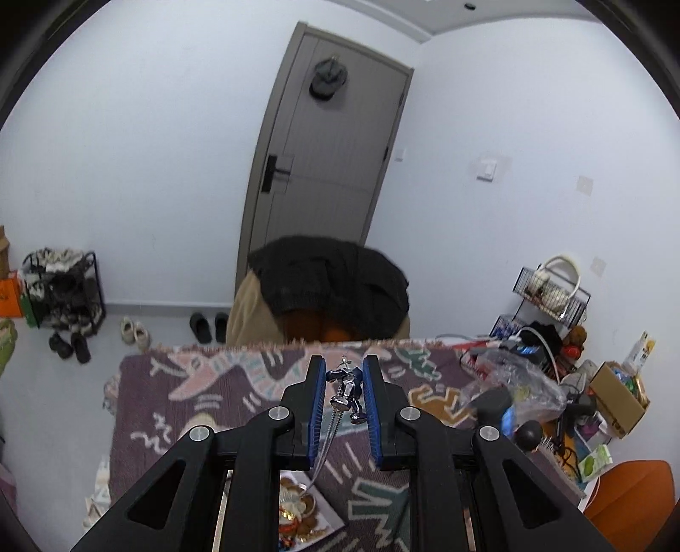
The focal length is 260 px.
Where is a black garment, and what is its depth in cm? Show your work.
Location: (345, 280)
Endpoints: (248, 261), (408, 304)
Span in the image = sqrt((408 - 248)^2 + (304 - 261)^2) = 166 px
Real span ≈ 48.4 cm
Distance from the camera = focal length * real span / span in the image = 260 * 48.4 / 166 = 75.8 cm
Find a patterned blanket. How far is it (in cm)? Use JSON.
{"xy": [168, 393], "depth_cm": 33.9}
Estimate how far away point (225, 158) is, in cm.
124.2
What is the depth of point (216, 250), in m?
1.498
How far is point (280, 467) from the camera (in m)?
0.067
